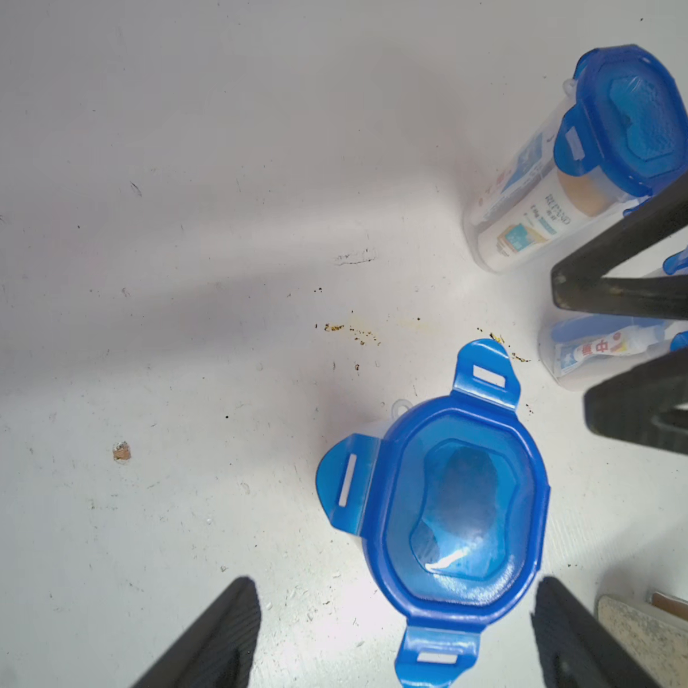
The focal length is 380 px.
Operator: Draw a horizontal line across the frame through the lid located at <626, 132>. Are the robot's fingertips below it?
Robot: yes
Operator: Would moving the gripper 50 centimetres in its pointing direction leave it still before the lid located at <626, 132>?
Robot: no
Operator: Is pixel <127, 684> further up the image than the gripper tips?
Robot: no
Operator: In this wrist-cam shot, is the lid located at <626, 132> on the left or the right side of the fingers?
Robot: right
